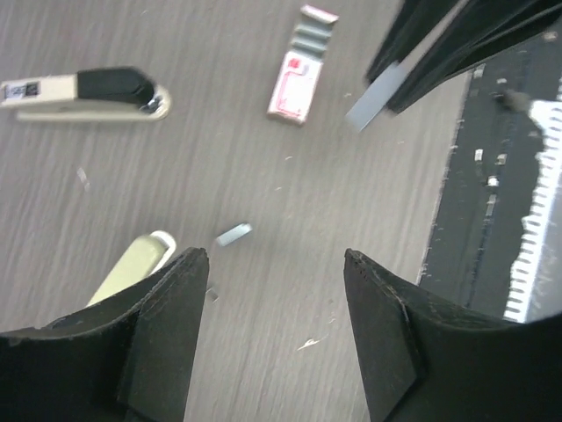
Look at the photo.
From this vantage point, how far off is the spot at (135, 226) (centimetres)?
35.6
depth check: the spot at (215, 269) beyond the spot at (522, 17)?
Yes
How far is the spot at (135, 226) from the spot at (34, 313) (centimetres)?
13.4
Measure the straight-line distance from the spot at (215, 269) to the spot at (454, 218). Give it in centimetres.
26.5
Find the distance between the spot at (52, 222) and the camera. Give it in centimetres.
35.1
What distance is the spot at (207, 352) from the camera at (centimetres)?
35.8
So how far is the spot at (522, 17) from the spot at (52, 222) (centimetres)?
40.6
